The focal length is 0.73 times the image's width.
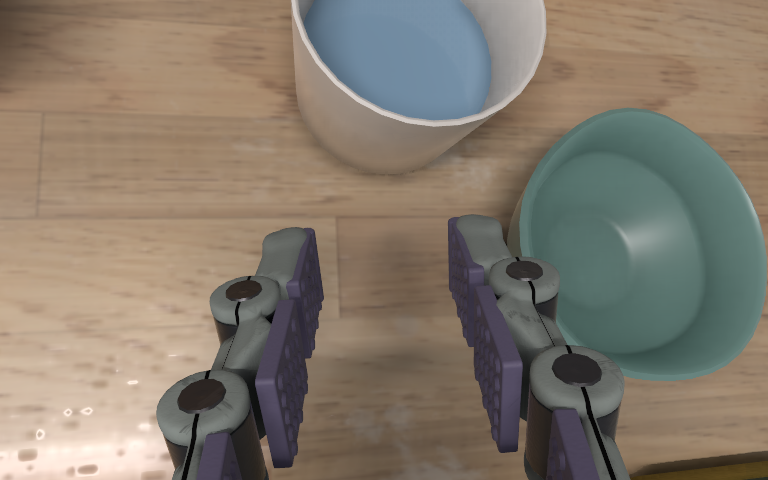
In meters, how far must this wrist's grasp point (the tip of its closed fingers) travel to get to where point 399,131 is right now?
0.065

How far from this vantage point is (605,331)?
0.235m

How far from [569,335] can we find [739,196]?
0.315 ft

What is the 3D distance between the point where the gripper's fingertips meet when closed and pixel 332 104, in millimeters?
77

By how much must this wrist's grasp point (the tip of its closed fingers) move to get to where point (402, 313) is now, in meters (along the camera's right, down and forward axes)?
(0.007, 0.017, 0.094)

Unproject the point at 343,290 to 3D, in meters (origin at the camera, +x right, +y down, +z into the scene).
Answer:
(-0.016, 0.020, 0.230)

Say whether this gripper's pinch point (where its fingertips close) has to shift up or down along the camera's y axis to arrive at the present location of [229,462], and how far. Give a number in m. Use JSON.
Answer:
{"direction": "down", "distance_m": 0.020}

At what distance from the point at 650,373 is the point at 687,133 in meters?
0.096

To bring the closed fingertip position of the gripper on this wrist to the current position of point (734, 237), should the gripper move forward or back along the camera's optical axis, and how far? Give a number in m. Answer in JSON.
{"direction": "forward", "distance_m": 0.090}

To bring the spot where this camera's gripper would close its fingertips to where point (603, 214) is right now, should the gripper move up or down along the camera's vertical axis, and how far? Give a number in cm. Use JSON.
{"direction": "up", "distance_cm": 2.5}

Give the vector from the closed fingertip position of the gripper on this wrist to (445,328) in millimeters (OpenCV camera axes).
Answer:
(25, 23, 97)

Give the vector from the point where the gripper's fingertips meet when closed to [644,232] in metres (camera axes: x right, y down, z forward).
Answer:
(0.115, -0.017, 0.113)

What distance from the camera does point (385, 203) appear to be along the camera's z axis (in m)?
0.242

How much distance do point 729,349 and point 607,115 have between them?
9.8 centimetres

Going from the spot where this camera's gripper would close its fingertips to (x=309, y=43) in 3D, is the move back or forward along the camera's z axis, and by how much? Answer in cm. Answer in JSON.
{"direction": "forward", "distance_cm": 3.2}

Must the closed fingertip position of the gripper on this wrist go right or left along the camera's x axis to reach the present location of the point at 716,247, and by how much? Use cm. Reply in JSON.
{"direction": "right", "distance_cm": 13.7}

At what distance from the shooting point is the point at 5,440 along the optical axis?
0.195 metres

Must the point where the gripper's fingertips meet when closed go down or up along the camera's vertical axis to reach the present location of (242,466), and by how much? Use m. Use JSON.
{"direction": "down", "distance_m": 0.025}

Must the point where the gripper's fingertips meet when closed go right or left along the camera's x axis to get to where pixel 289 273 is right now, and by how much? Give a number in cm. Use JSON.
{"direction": "left", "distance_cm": 2.2}

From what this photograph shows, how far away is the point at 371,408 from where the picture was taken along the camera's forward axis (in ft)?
0.733
